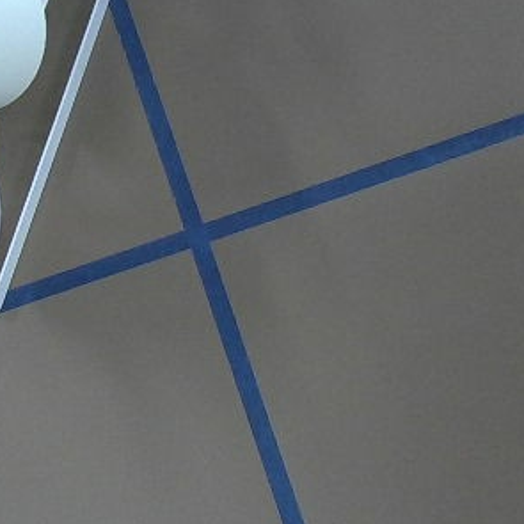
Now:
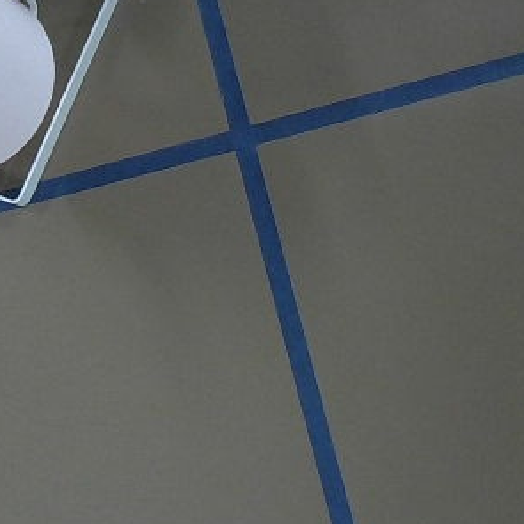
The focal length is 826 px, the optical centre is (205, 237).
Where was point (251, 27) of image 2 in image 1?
[197, 130]
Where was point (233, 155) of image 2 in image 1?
[189, 253]
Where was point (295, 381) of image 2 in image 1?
[263, 468]
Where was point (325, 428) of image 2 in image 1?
[295, 513]
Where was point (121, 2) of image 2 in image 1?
[73, 115]
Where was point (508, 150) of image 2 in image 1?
[451, 231]
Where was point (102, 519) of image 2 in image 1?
out of view
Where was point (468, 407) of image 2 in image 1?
[431, 484]
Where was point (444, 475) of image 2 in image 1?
out of view
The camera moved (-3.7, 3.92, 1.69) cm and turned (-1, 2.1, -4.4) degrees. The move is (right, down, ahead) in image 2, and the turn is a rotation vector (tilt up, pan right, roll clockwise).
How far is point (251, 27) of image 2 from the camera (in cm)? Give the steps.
Match in image 1: (197, 130)
Lens distortion: small
With the camera's turn undone = (197, 130) rotated by (1, -2.1, 4.4) degrees = (175, 114)
Disparity in y = 114 - 27 = 87 px
Pixels from centre = 114 - 237 = -123 px
Depth = (focal length × move down - pixels from centre × move ahead) / disparity = (826 × 3.92 - (-123) × 1.69) / 87 = (3237.92 - (-207.87)) / 87 = 3445.79 / 87 = 39.6 cm
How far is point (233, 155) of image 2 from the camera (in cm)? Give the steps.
Match in image 1: (189, 253)
Lens distortion: small
With the camera's turn undone = (189, 253) rotated by (1, -2.1, 4.4) degrees = (158, 236)
Disparity in y = 236 - 155 = 81 px
Pixels from centre = 236 - 237 = -1 px
Depth = (focal length × move down - pixels from centre × move ahead) / disparity = (826 × 3.92 - (-1) × 1.69) / 81 = (3237.92 - (-1.69)) / 81 = 3239.61 / 81 = 40.0 cm
